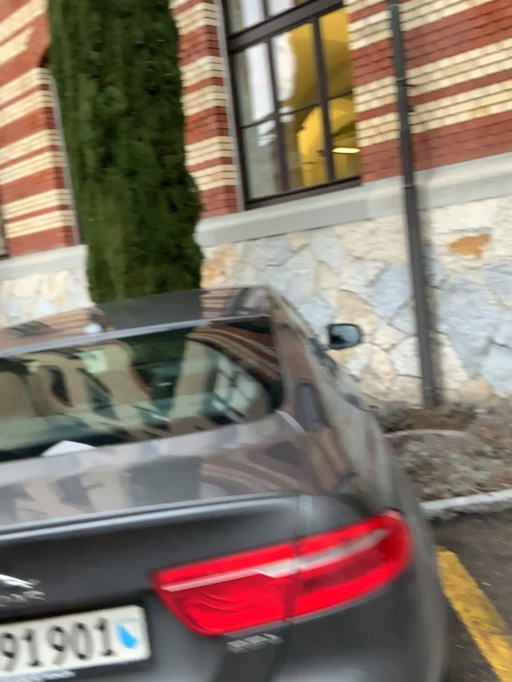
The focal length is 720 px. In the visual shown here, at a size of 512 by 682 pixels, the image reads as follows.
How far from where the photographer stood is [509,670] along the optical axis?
235 centimetres

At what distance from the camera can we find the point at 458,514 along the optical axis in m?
3.66

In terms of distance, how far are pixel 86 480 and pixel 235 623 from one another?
1.32 feet

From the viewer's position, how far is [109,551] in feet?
4.29

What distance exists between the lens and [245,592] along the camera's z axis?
4.43 ft

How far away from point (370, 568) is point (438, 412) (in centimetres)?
339

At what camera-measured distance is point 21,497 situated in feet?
4.50

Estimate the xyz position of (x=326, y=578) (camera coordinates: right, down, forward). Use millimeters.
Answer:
(134, 453, 1363)

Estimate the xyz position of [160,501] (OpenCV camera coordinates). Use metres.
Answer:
(-0.18, 0.30, 1.36)

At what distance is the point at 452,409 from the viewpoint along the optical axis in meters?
4.72

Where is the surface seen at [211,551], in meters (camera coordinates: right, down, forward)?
(-0.08, 0.39, 1.31)

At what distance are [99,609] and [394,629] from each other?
2.05 ft

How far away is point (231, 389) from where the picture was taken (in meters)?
2.02

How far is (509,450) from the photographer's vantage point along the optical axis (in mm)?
4127

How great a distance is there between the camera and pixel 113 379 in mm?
2069

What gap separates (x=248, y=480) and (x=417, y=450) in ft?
9.45
